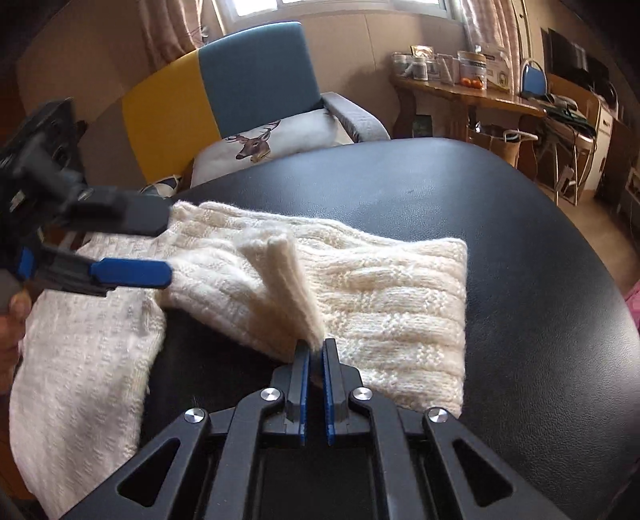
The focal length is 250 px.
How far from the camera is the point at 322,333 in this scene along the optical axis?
119mm

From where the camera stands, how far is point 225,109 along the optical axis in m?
0.669

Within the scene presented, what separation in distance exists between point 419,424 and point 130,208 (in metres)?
0.143

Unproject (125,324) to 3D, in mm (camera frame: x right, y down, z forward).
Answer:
(-183, 43, 183)

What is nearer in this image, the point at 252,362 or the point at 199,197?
the point at 252,362

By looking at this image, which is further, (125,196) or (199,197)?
(199,197)

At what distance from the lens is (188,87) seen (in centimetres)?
58.9

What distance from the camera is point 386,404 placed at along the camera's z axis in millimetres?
70

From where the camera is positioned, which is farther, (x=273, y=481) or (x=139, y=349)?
(x=139, y=349)

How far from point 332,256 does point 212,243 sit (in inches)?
4.81

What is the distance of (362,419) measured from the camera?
0.069 meters

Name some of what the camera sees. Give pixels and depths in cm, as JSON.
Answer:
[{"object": "black leather-look table", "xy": [500, 208], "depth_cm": 19.5}]

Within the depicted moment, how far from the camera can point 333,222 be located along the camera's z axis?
200 millimetres

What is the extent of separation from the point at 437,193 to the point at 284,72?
76.6 centimetres

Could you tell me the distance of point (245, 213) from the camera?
0.788ft

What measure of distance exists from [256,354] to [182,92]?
0.956 meters

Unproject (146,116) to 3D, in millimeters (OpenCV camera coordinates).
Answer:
(-650, -627, 617)

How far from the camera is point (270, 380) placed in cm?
13.9
